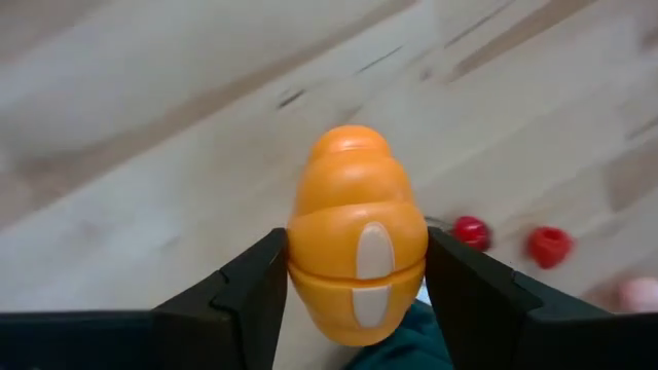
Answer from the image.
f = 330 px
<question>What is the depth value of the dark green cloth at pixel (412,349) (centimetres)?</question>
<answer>The depth is 20 cm.</answer>
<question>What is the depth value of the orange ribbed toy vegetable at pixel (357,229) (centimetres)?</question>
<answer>The depth is 9 cm.</answer>
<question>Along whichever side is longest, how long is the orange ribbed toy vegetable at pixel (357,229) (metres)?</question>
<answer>I'd guess 0.07 m.</answer>
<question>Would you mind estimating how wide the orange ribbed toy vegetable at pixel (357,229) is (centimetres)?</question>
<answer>Roughly 4 cm.</answer>
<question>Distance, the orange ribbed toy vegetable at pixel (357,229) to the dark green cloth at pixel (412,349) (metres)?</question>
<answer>Approximately 0.14 m.</answer>
